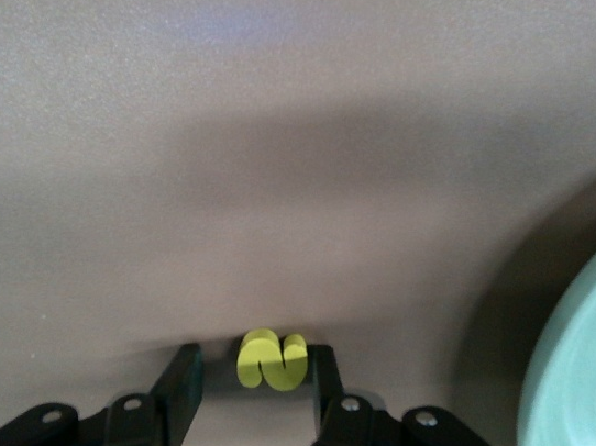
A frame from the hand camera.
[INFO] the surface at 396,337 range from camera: 15.6 centimeters
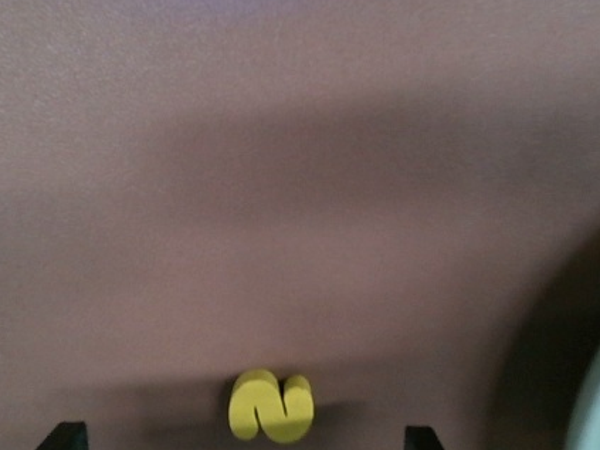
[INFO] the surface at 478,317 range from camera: 16.3 centimeters
